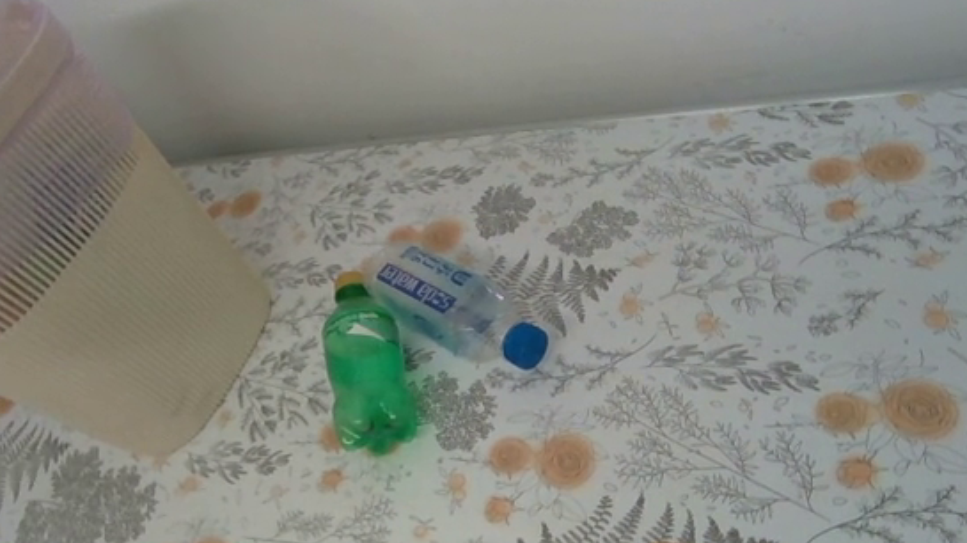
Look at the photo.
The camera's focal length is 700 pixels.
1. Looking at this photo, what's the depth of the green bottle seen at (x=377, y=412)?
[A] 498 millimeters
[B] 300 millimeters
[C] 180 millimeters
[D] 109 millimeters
A
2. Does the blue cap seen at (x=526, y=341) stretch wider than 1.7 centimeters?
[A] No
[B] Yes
B
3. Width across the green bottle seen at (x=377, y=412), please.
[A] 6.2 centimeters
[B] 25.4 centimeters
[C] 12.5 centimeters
A
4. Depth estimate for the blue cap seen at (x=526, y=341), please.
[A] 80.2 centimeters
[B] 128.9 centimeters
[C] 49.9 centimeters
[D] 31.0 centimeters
C
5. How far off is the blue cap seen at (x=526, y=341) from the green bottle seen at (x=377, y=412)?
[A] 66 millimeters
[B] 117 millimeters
B
